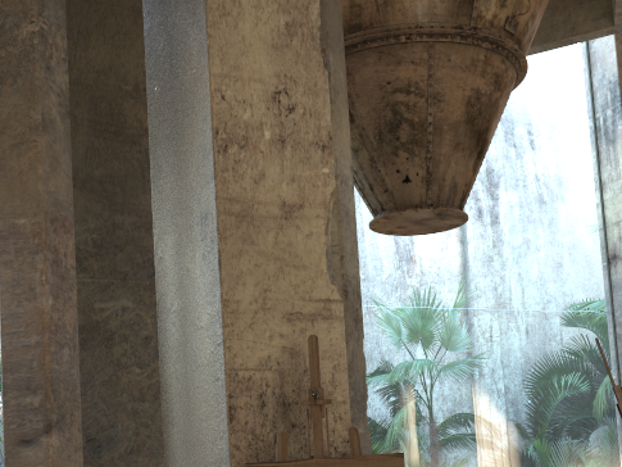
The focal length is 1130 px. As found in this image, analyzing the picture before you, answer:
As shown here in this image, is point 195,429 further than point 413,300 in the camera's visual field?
No

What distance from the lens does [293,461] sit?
4.83 metres

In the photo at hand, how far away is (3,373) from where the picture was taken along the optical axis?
637 cm

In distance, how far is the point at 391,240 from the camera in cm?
5399

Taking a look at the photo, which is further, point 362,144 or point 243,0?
point 362,144

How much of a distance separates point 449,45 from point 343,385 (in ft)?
13.7

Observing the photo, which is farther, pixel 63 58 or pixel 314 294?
pixel 63 58

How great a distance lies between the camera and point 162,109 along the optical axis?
6.28 meters

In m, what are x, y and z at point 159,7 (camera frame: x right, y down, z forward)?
(-0.82, -1.21, 6.38)

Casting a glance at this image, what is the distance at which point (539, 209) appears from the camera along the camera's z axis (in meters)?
55.9

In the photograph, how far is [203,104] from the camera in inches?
221

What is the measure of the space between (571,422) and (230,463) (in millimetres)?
51532

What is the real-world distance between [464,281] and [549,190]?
9.28 m

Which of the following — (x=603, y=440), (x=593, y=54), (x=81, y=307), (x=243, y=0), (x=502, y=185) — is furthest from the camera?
(x=502, y=185)

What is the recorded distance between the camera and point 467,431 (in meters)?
51.7

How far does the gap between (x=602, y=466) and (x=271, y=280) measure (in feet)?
156

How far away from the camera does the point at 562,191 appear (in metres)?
57.3

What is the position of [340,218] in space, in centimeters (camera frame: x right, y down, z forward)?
(19, -9, 725)

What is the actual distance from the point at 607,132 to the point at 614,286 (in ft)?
6.10

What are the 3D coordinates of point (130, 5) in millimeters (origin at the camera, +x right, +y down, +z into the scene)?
(-1434, -1789, 9396)

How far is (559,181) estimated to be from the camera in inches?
2276

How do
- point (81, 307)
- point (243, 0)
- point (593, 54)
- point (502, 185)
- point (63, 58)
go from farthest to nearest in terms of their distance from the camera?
point (502, 185) > point (593, 54) > point (81, 307) > point (63, 58) > point (243, 0)

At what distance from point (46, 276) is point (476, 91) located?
4039 mm
